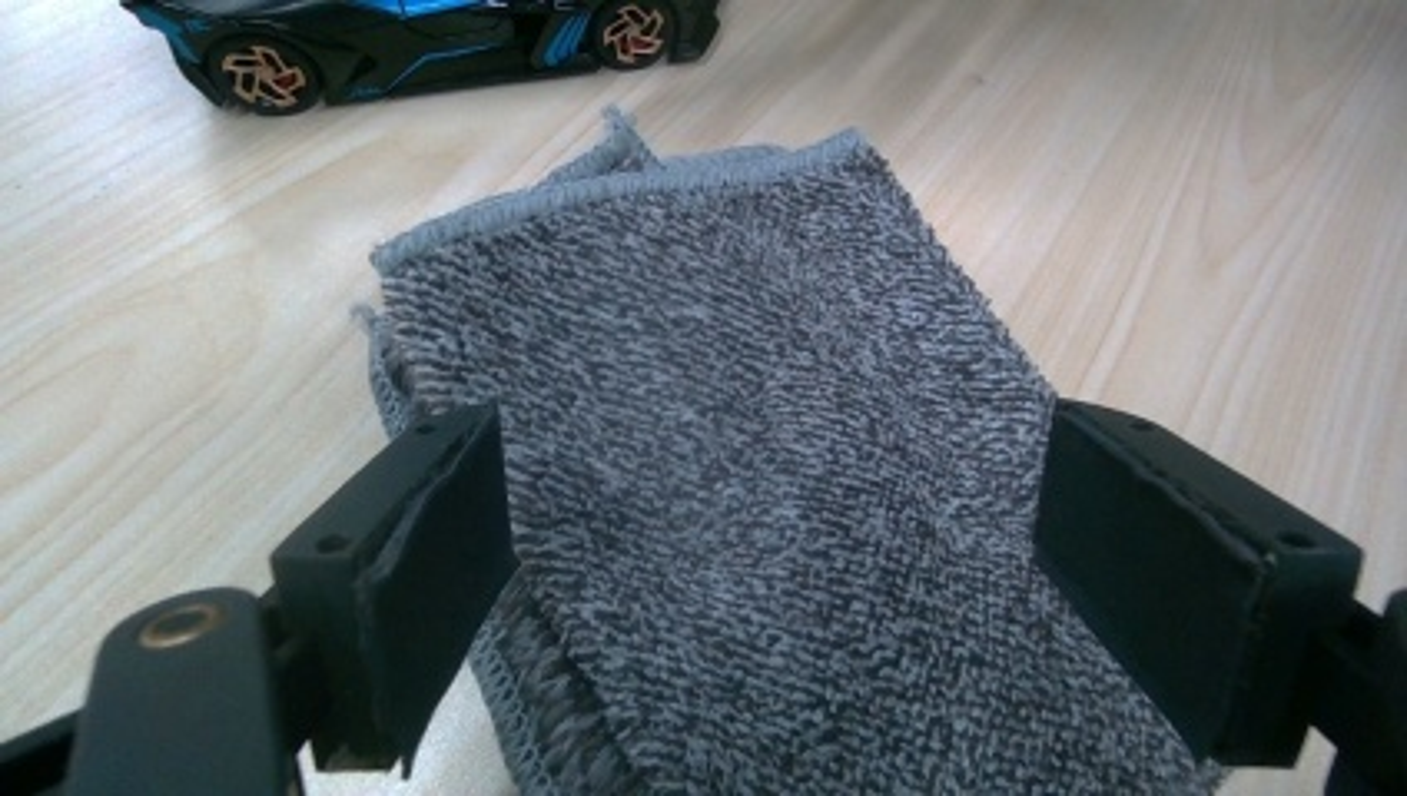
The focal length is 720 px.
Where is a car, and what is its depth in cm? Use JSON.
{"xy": [270, 54], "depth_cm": 16.7}
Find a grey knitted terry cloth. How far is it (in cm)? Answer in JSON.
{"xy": [784, 625], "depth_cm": 11.3}
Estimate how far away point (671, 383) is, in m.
0.127
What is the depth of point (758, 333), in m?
0.135
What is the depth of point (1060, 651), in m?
0.116
